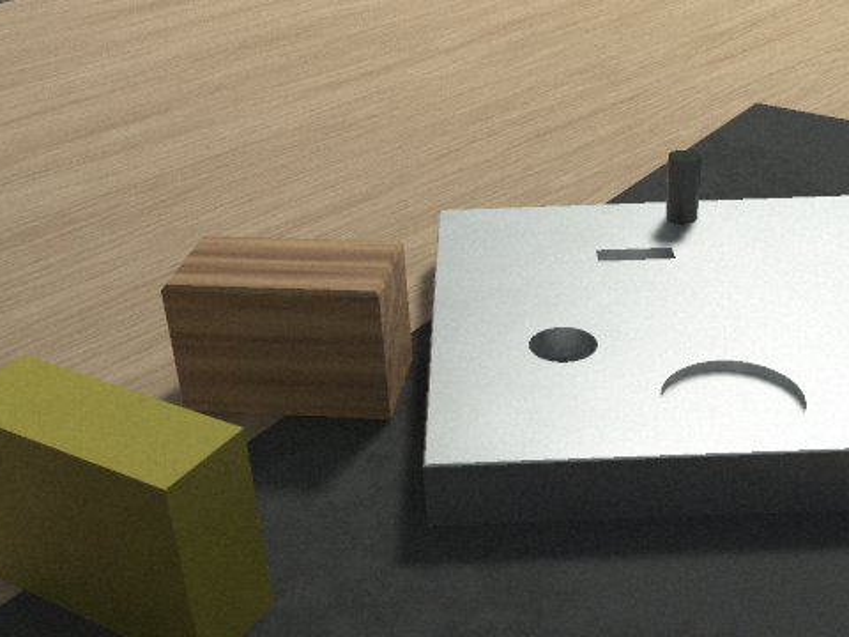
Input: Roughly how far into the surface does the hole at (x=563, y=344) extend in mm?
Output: 10
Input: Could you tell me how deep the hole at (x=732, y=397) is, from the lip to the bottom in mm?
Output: 3
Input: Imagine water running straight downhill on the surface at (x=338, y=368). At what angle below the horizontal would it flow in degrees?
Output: 90
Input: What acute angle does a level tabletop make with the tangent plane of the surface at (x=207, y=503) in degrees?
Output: 90
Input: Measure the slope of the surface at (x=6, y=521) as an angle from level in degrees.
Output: 90
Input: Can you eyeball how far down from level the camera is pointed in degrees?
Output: 29
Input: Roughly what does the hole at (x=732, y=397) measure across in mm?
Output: 36
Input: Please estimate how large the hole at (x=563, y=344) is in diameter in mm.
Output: 19
